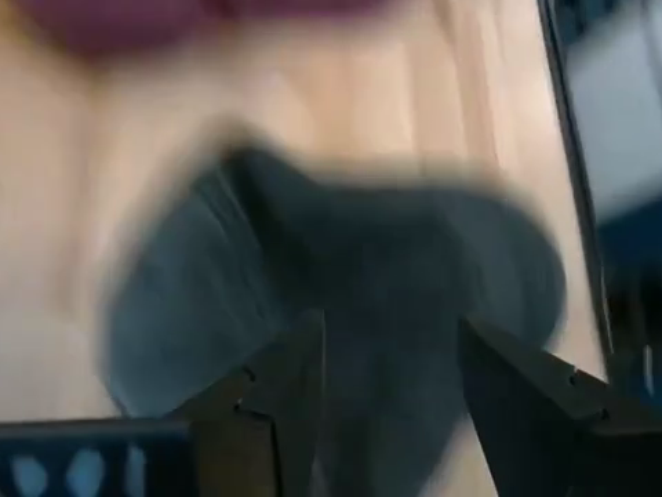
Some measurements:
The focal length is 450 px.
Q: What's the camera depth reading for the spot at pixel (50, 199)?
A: approx. 21 cm
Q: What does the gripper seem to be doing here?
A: It seems to be moving to pick up or put down the dark, soft-looking item, though the blur makes it hard to tell which.
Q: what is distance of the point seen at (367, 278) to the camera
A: approx. 25 cm
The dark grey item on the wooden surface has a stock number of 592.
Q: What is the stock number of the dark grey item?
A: The stock number of the dark grey item is 592.
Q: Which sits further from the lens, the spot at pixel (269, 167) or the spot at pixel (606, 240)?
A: the spot at pixel (606, 240)
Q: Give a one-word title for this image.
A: Blur
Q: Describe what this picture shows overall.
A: A blurry view looks down on a pale wooden surface with a large, dark grey, soft-looking item on it. Part of something maroon shows at the top, and black gripper jaws come in from the bottom. Beyond a dark edge on the right are blurred white, blue and dark shapes.
